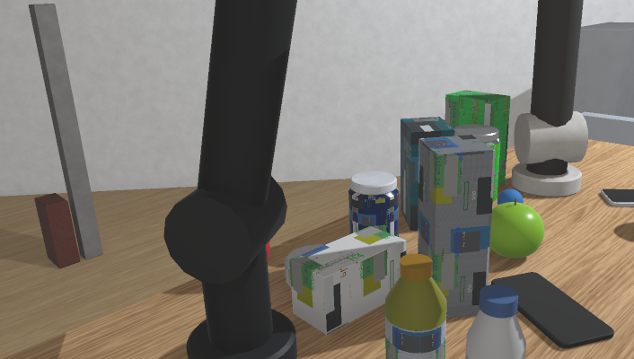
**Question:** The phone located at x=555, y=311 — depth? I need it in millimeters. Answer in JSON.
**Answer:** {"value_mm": 642}

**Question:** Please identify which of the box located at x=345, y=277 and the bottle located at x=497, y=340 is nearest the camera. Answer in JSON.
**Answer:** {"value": "bottle"}

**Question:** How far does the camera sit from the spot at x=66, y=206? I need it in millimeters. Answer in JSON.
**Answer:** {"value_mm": 2433}

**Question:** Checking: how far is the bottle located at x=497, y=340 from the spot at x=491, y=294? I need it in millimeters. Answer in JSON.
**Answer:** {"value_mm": 36}

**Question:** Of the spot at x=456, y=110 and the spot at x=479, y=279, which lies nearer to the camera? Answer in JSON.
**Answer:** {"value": "spot at x=479, y=279"}

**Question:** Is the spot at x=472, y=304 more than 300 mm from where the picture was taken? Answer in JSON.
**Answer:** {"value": true}

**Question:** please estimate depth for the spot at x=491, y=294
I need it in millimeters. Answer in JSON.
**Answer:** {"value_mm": 439}

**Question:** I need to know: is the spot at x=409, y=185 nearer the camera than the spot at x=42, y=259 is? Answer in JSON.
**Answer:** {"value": true}

